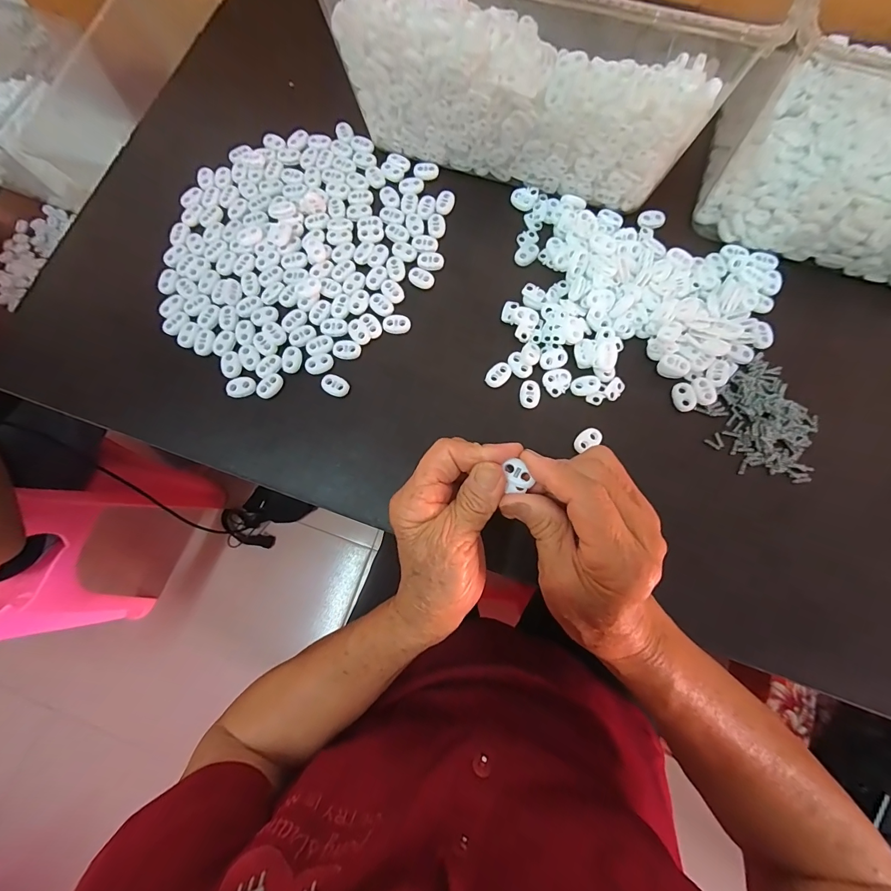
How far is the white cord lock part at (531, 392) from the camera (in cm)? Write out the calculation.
Endpoints: (530, 379), (530, 409)
Physical span ≈ 2.3 cm
Span in pixels = 409 − 379 = 30 px
Focal length ≈ 390 px
Depth = focal length × physical span ÷ span in pixels = 390 × 2.3 ÷ 30 = 29.9 cm
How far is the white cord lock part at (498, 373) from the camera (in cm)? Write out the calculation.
Endpoints: (487, 385), (509, 365)
Physical span ≈ 2.4 cm
Span in pixels = √((509 − 487)² + (385 − 365)²) = 30 px
Depth = focal length × physical span ÷ span in pixels = 390 × 2.4 ÷ 30 = 31.2 cm
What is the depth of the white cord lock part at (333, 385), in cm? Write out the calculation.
Endpoints: (320, 385), (350, 385)
Physical span ≈ 2.4 cm
Span in pixels = 350 − 320 = 30 px
Depth = focal length × physical span ÷ span in pixels = 390 × 2.4 ÷ 30 = 31.2 cm
